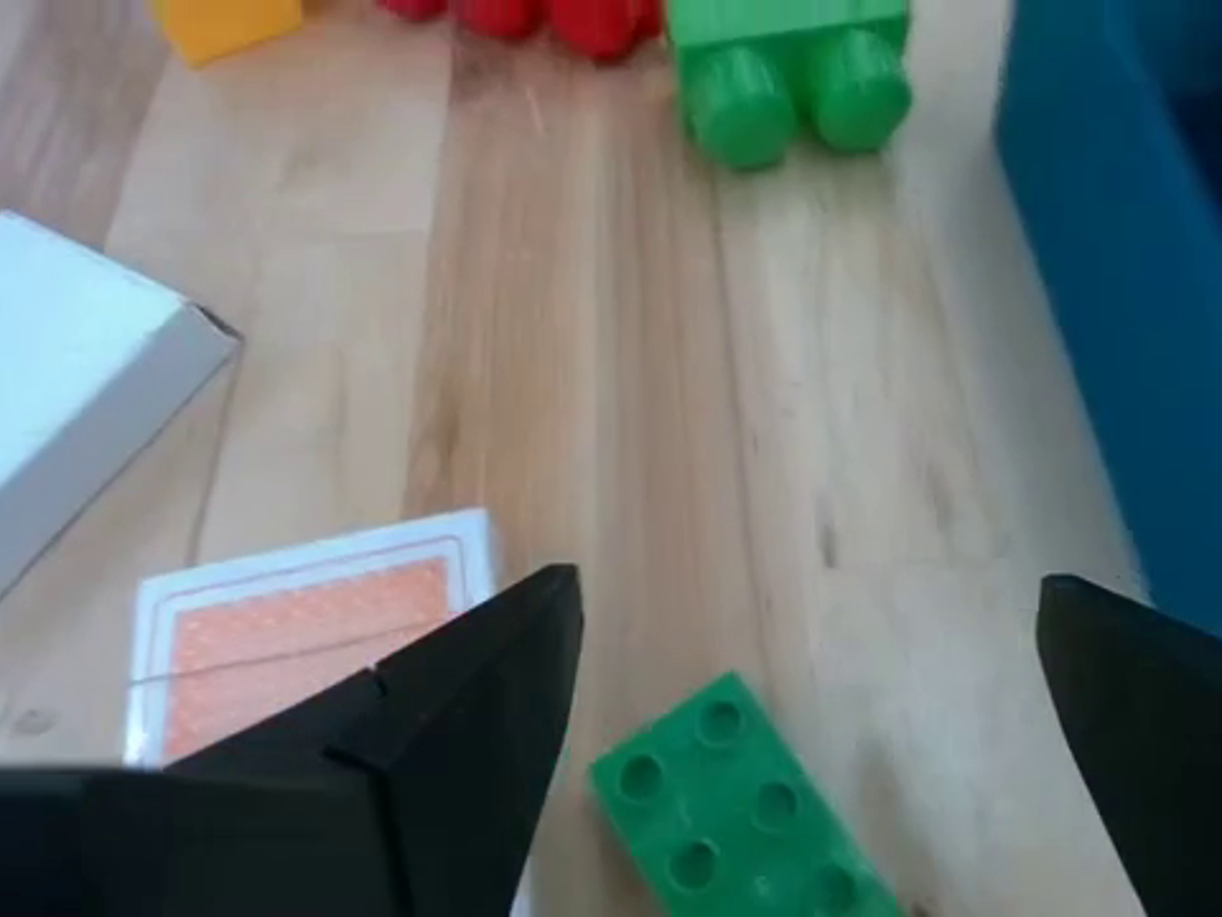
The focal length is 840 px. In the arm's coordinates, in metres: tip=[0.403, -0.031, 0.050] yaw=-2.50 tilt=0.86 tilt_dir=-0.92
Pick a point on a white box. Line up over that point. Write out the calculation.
White box: pixel (34, 436)
Going straight down, the gripper lands at: (792, 712)
Offset right in the image ≈ -0.156 m
Offset up in the image ≈ 0.050 m
Image right, in the arm's axes = (cos(yaw), sin(yaw)) = (cos(-2.50), sin(-2.50)) = (-0.801, -0.598)
Image up, in the arm's axes = (-sin(yaw), cos(yaw)) = (0.598, -0.801)
Move = offset right * image right + offset up * image up = -0.156 * (-0.801, -0.598) + 0.050 * (0.598, -0.801) = (0.155, 0.053) m
Target = tip + move = (0.403, -0.031) + (0.155, 0.053) = (0.558, 0.022) m
Distance to move = sqrt(0.155^2 + 0.053^2) = 0.164 m
Already lined up (within 0.02 m)? 0.164 >= 0.02, so no
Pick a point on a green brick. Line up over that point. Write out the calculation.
Green brick: pixel (739, 813)
Going straight down, the gripper lands at: (792, 712)
Offset right in the image ≈ -0.011 m
Offset up in the image ≈ -0.021 m
Image right, in the arm's axes = (cos(yaw), sin(yaw)) = (cos(-2.50), sin(-2.50)) = (-0.801, -0.598)
Image up, in the arm's axes = (-sin(yaw), cos(yaw)) = (0.598, -0.801)
Move = offset right * image right + offset up * image up = -0.011 * (-0.801, -0.598) + (-0.021) * (0.598, -0.801) = (-0.004, 0.023) m
Target = tip + move = (0.403, -0.031) + (-0.004, 0.023) = (0.399, -0.008) m
Distance to move = sqrt((-0.004)^2 + 0.023^2) = 0.023 m
Already lined up (within 0.02 m)? 0.023 >= 0.02, so no
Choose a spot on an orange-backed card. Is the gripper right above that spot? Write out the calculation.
Orange-backed card: pixel (304, 635)
Going straight down, the gripper lands at: (792, 712)
Offset right in the image ≈ -0.091 m
Offset up in the image ≈ 0.010 m
Image right, in the arm's axes = (cos(yaw), sin(yaw)) = (cos(-2.50), sin(-2.50)) = (-0.801, -0.598)
Image up, in the arm's axes = (-sin(yaw), cos(yaw)) = (0.598, -0.801)
Move = offset right * image right + offset up * image up = -0.091 * (-0.801, -0.598) + 0.010 * (0.598, -0.801) = (0.079, 0.046) m
Target = tip + move = (0.403, -0.031) + (0.079, 0.046) = (0.482, 0.015) m
Distance to move = sqrt(0.079^2 + 0.046^2) = 0.091 m
Lined up (within 0.02 m)? 0.091 >= 0.02, so no
